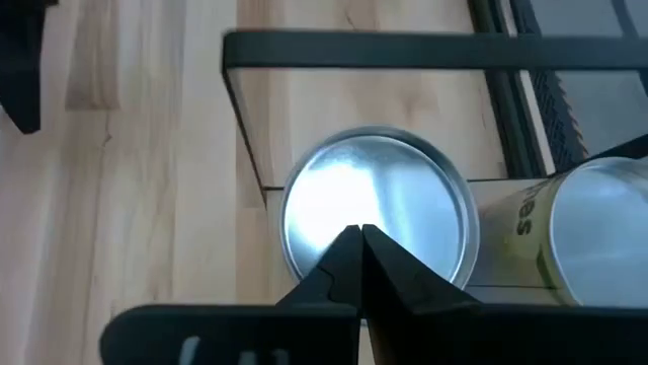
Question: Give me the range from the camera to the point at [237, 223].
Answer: 24.6 centimeters.

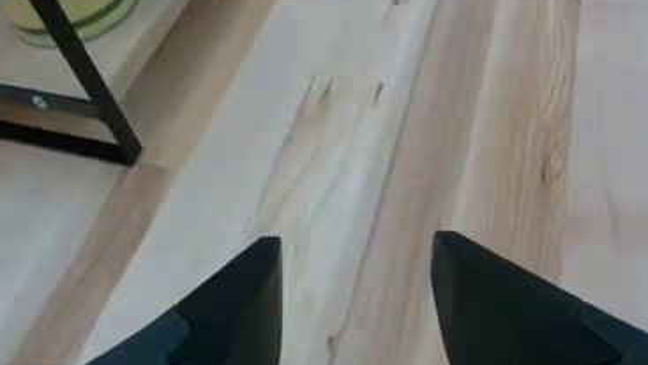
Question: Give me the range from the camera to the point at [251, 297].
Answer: 7.8 centimeters.

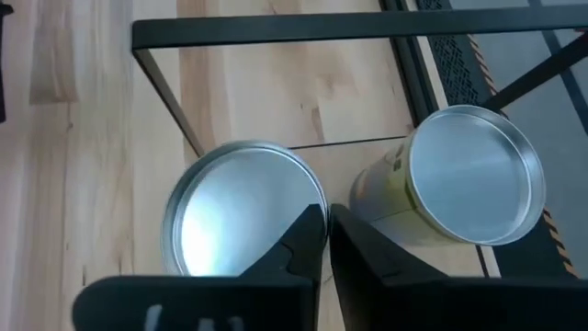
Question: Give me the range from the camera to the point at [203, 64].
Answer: 29.9 centimeters.

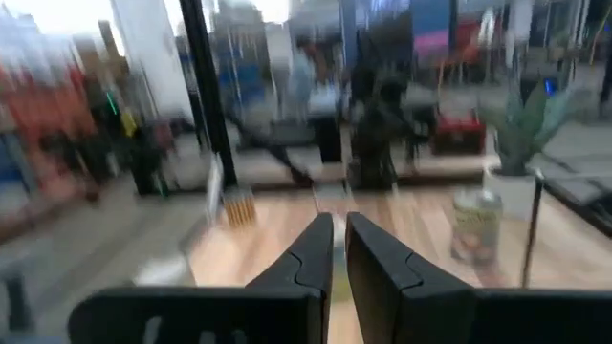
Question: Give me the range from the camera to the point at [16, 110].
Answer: 196.4 centimeters.

